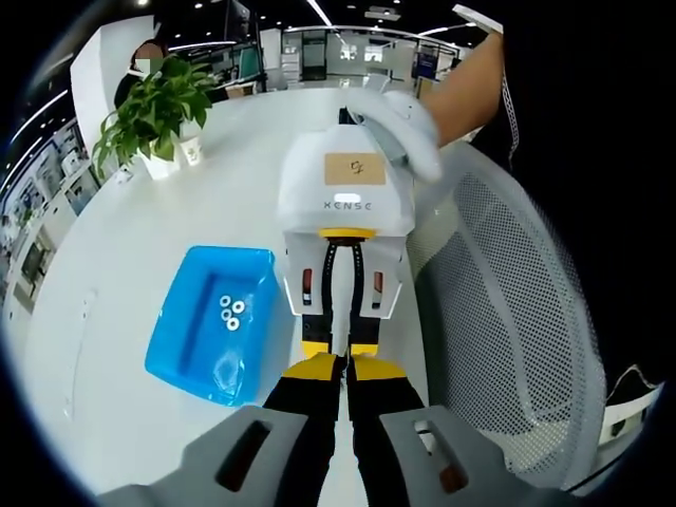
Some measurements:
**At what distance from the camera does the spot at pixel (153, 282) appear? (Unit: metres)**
Estimated at 0.257 m.

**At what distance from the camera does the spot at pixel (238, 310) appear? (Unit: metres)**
Estimated at 0.240 m.

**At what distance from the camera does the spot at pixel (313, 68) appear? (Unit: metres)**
Estimated at 4.142 m.

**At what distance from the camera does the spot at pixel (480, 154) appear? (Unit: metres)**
Estimated at 0.229 m.

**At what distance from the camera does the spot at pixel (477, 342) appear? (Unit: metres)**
Estimated at 0.193 m.

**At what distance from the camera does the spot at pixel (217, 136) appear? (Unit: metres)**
Estimated at 0.635 m.

